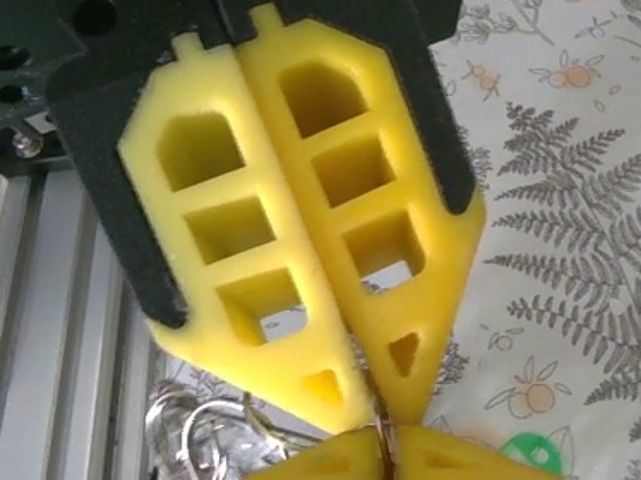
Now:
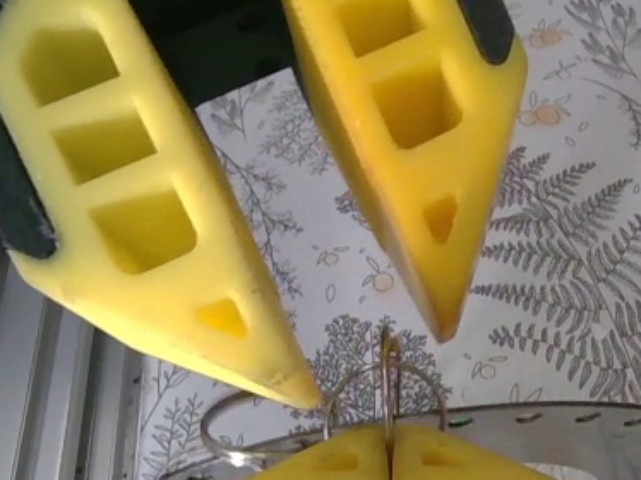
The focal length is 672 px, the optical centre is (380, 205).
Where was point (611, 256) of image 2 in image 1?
[634, 229]
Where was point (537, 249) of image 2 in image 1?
[559, 220]
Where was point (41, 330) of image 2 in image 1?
[72, 285]
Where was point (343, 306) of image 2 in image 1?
hidden
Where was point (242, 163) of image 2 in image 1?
hidden
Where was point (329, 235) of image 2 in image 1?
hidden
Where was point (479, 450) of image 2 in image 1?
on the gripper
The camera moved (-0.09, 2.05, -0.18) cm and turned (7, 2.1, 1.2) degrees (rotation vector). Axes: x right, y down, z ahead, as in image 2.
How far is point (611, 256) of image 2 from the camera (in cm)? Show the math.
In image 1: (634, 229)
Lens distortion: small
Corrected for the turn = (634, 229) rotated by (-7, -2.1, -1.2) degrees = (610, 306)
Shift in y = 306 - 256 = 50 px
Pixels from centre = 306 - 205 = 101 px
Depth = (focal length · move down - pixels from centre · move ahead) / shift = (672 · 2.05 - 101 · (-0.18)) / 50 = (1377.6 - (-18.18)) / 50 = 1395.78 / 50 = 27.9 cm
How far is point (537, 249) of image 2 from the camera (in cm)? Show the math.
In image 1: (559, 220)
Lens distortion: small
Corrected for the turn = (559, 220) rotated by (-7, -2.1, -1.2) degrees = (536, 299)
Shift in y = 299 - 249 = 50 px
Pixels from centre = 299 - 205 = 94 px
Depth = (focal length · move down - pixels from centre · move ahead) / shift = (672 · 2.05 - 94 · (-0.18)) / 50 = (1377.6 - (-16.92)) / 50 = 1394.52 / 50 = 27.9 cm
